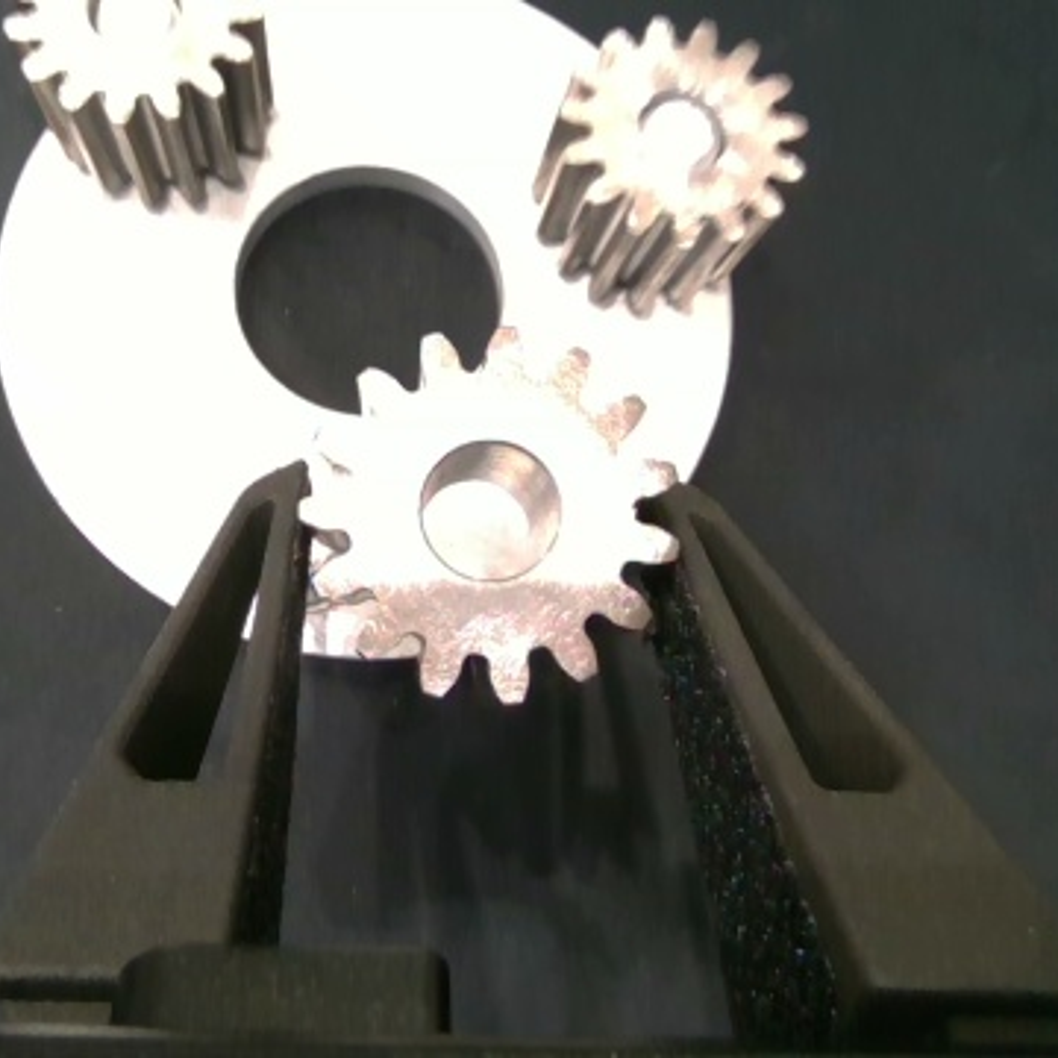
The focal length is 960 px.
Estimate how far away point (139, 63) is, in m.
0.155
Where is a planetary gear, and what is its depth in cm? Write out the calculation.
Location: (474, 486)
Edges: (304, 515), (636, 515)
Size in the image = 636 - 304 = 332 px
Real size: about 3.7 cm
Depth = focal length * real size / size in the image = 960 * 3.7 / 332 = 10.7 cm
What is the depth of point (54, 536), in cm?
17.4
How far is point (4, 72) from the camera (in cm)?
19.0
